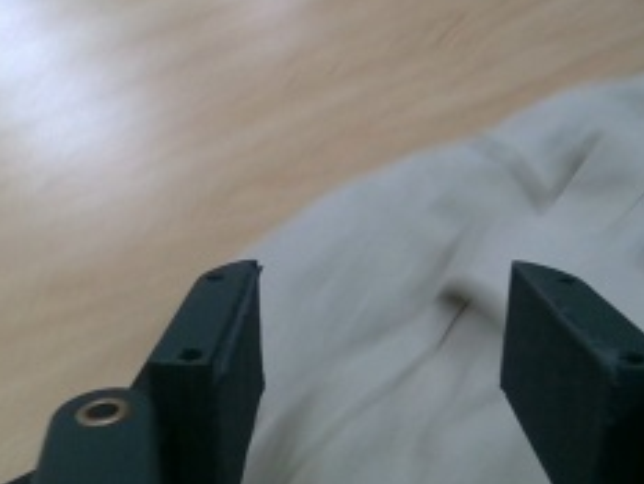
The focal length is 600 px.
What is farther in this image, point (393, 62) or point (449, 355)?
point (393, 62)

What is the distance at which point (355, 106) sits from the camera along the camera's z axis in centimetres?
29.6

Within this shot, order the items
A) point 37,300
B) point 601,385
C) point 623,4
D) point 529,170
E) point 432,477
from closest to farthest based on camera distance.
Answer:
point 601,385 → point 432,477 → point 37,300 → point 529,170 → point 623,4

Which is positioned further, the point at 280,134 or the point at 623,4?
the point at 623,4

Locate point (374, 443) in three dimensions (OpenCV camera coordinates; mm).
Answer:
(16, 60, 176)

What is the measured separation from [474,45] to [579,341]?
0.292 m

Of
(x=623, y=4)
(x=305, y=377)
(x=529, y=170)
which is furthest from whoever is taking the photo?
(x=623, y=4)

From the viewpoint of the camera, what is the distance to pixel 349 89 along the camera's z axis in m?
0.305

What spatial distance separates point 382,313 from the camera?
209 millimetres

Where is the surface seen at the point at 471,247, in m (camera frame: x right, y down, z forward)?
(0.057, 0.002, 0.228)

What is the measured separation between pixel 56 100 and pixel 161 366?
26.0 cm

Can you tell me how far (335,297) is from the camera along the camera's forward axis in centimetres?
21.2

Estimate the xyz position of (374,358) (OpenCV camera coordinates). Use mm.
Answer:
(18, 39, 198)

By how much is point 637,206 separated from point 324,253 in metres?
0.129

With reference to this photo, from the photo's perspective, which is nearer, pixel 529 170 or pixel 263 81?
pixel 529 170

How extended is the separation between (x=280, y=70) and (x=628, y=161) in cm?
17.3

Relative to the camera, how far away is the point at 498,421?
17.9 centimetres

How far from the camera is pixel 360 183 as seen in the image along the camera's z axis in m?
0.248

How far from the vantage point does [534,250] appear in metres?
0.227

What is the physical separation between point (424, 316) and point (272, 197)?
0.085 metres

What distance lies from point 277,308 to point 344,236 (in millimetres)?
39

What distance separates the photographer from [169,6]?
35.6 centimetres

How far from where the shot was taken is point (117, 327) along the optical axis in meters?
0.209
